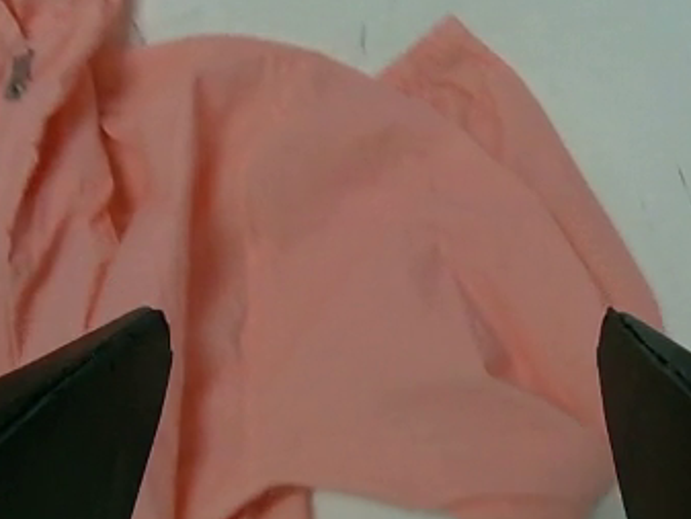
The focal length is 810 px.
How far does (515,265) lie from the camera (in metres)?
0.359

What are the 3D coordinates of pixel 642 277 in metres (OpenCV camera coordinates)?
(0.144, 0.009, 0.377)

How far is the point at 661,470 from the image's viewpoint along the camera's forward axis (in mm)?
112

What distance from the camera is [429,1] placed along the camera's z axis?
425mm

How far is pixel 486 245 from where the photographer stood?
0.365 metres

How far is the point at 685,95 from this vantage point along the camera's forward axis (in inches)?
15.45

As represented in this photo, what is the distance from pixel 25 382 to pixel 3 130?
365 mm

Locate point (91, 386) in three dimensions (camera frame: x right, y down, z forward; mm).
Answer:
(-36, 18, 119)

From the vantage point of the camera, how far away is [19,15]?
446mm

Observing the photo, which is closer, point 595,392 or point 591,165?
point 595,392

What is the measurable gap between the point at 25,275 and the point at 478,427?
23.2 centimetres

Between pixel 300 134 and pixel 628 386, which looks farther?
pixel 300 134

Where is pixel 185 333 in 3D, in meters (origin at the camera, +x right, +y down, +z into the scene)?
(-0.075, 0.035, 0.391)

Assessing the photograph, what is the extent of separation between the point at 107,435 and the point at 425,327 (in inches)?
9.91

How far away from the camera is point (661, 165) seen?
388mm

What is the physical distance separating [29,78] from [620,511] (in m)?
0.370

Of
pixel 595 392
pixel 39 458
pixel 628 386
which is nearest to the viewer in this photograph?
pixel 39 458

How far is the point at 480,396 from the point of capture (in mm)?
357

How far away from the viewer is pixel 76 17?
44.5cm

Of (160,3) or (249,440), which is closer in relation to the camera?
(249,440)

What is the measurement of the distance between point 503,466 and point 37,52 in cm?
32.3

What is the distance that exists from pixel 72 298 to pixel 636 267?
0.890 feet

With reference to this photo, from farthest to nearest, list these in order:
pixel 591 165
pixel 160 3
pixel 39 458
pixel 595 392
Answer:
pixel 160 3 → pixel 591 165 → pixel 595 392 → pixel 39 458
